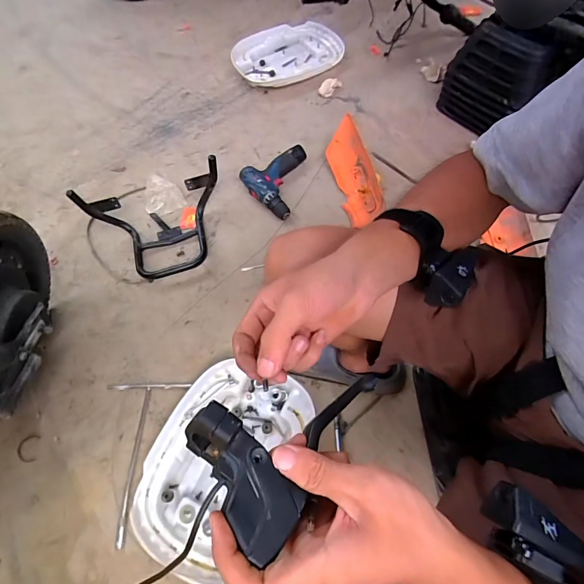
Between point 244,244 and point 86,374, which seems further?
point 244,244

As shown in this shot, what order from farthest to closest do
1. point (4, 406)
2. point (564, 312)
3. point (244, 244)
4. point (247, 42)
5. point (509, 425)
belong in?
point (247, 42) → point (244, 244) → point (4, 406) → point (509, 425) → point (564, 312)

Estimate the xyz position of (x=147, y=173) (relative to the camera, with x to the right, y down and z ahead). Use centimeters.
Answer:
(-41.2, -33.7, 104.7)

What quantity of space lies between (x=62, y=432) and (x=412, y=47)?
1513 millimetres

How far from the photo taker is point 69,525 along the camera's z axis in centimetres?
65.5

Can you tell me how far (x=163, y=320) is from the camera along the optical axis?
0.829 meters

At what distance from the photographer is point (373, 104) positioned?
1137mm

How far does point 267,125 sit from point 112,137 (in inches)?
18.60

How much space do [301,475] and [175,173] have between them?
101.5 centimetres

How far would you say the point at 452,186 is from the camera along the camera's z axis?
362 millimetres

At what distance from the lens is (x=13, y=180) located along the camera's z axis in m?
1.057

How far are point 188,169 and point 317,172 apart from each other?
1.234 ft

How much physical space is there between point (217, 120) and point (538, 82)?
85.0 centimetres

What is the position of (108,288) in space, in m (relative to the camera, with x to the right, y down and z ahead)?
(-0.430, -0.008, 0.862)

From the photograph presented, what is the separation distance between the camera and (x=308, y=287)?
0.276 m

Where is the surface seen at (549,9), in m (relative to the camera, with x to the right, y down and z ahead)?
(0.593, -0.650, 0.849)

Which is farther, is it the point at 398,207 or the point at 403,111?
the point at 403,111

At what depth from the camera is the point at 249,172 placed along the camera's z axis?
0.957 m

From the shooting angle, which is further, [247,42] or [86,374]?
[247,42]

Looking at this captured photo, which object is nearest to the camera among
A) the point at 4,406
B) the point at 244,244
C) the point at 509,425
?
the point at 509,425

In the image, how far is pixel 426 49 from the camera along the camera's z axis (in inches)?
48.79

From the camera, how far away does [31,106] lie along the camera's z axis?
1204mm

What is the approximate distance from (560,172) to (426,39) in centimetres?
127.3
